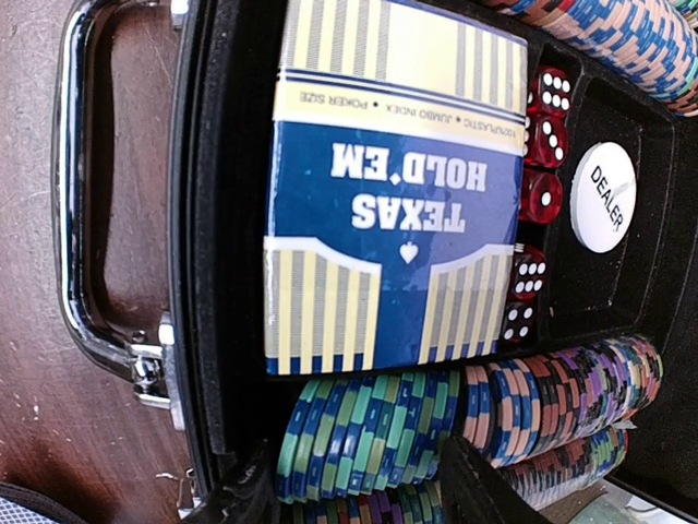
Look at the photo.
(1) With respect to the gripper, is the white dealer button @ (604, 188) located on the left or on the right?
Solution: right
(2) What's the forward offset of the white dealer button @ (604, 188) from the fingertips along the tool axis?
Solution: about 0.064 m
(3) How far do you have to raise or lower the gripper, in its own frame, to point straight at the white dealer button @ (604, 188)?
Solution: 0.063 m up
